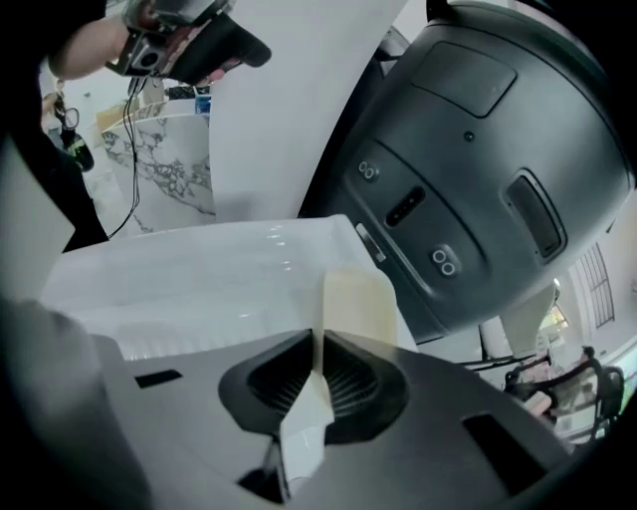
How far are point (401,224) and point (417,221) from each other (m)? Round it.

0.03

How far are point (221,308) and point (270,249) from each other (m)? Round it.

0.08

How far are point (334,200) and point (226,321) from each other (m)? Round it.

0.35

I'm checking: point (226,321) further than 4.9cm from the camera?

Yes.

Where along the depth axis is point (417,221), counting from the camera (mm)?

228

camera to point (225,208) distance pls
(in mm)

338

